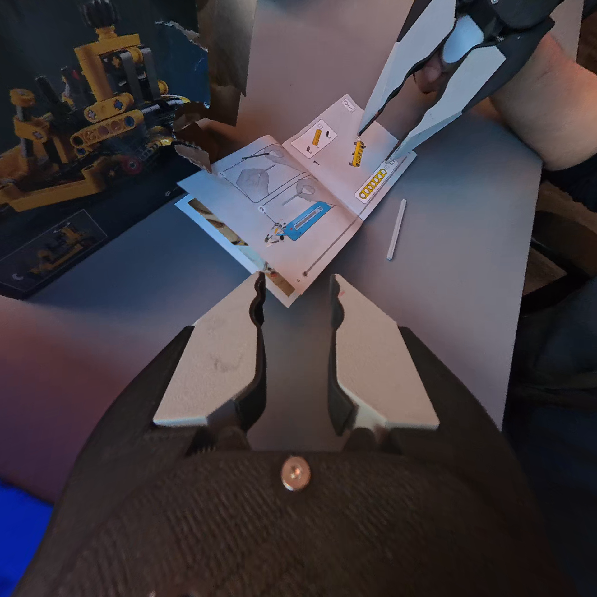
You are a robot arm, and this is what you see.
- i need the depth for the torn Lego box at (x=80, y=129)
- About 105 millimeters
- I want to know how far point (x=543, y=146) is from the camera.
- About 327 millimeters
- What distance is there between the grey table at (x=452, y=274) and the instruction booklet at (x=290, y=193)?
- About 174 millimeters
